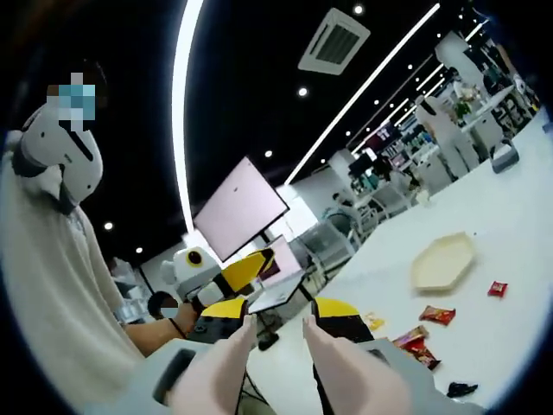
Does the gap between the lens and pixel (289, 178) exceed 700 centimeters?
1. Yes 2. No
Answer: 2
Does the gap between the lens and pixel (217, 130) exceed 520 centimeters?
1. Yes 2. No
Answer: 2
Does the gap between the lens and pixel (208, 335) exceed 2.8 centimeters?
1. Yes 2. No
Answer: 1
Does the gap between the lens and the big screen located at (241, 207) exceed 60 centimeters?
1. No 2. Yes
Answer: 2
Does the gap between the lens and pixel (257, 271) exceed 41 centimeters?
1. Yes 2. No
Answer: 2
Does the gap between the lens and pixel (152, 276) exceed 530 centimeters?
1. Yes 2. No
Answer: 2
